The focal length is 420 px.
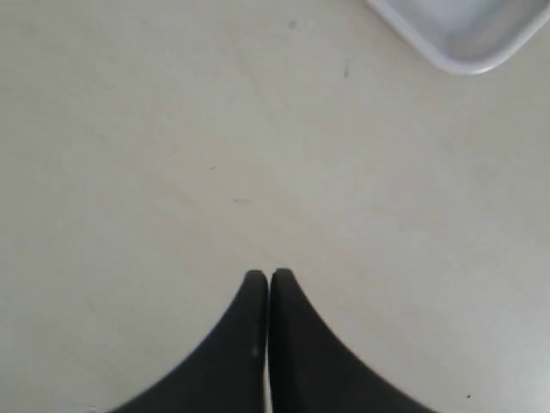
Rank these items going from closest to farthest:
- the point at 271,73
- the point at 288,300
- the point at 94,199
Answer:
the point at 288,300 < the point at 271,73 < the point at 94,199

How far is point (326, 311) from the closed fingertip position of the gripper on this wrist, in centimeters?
18.1

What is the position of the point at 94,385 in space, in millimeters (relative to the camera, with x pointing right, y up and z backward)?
(-129, -140, -306)

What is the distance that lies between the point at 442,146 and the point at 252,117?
4.53 inches

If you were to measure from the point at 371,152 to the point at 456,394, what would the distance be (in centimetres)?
19.6

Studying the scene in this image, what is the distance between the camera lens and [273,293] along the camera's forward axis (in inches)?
4.00

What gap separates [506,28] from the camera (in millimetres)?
227

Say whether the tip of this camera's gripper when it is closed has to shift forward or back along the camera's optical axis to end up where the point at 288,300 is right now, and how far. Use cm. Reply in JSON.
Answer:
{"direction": "back", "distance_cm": 2.3}

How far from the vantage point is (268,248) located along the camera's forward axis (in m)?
0.27

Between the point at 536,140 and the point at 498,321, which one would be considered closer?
the point at 536,140

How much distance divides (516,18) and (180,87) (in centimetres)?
18.5

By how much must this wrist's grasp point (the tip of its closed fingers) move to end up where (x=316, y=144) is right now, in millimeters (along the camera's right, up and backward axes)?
(26, 59, -134)

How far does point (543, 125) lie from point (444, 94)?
0.209 ft

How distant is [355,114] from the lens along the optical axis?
24.9 cm

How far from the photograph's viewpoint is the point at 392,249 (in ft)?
0.91

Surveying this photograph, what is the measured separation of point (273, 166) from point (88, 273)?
140mm

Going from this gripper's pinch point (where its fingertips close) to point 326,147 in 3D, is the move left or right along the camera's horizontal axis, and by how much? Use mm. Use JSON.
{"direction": "right", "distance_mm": 33}

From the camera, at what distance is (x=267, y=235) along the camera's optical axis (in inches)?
10.70

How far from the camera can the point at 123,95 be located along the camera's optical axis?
245 mm

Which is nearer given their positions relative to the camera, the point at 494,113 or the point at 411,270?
the point at 494,113

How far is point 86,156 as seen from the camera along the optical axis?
0.26m

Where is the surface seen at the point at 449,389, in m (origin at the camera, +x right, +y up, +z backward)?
(0.128, -0.146, -0.311)

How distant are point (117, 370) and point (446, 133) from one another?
0.27 m

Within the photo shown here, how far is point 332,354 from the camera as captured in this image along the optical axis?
7.7 centimetres

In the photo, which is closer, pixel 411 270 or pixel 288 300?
pixel 288 300

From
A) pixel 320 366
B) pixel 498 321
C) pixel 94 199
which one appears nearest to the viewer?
pixel 320 366

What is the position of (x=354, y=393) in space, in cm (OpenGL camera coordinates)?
(1.2, -3.1, -6.4)
